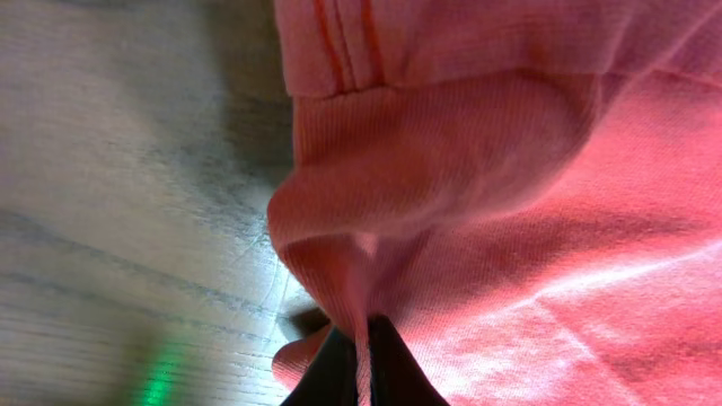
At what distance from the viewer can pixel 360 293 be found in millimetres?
88

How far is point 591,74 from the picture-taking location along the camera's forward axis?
63 millimetres

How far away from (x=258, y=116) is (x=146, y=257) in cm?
5.1

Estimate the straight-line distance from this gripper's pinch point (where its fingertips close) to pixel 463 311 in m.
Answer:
0.028

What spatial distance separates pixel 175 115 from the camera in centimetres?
7.1

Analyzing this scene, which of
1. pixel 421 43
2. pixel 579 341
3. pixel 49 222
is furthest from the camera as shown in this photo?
pixel 579 341

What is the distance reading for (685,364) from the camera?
0.109 m

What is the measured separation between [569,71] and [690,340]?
9.3cm

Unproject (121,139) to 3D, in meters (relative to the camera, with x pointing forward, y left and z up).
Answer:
(0.073, 0.049, 0.013)

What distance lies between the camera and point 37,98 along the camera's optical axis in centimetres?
6.8

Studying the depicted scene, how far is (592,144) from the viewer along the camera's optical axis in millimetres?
72

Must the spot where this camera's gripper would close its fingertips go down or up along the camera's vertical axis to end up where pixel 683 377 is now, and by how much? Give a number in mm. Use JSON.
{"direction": "down", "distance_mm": 20}

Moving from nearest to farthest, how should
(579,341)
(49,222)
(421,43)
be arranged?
(421,43)
(49,222)
(579,341)

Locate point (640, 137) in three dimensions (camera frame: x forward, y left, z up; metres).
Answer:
(0.072, -0.055, 0.013)

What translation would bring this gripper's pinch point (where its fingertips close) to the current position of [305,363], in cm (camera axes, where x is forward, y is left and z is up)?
(0.9, 1.6, -1.2)

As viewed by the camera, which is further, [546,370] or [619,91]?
[546,370]

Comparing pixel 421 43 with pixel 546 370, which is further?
pixel 546 370

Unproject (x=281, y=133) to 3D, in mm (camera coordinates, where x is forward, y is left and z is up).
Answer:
(73, 16, 14)

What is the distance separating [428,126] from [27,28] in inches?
2.78

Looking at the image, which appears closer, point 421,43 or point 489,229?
point 421,43

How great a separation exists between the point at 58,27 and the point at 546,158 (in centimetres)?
8.9

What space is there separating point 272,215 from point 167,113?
28 mm

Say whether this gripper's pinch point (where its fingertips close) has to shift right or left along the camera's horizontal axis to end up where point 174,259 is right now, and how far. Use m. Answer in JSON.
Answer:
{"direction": "left", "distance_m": 0.047}

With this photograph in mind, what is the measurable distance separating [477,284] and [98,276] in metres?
0.099

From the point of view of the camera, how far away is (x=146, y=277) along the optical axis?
96mm

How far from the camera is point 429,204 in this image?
0.072 meters

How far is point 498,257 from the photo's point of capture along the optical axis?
3.54 inches
